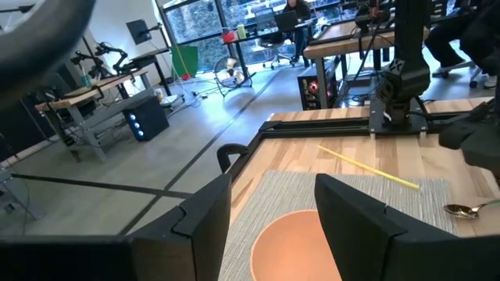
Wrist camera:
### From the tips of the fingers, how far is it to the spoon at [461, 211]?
Looks like 43.6 centimeters.

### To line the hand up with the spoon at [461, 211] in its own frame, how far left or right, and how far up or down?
Shift 31.8 centimeters to the right and 17.9 centimeters down.

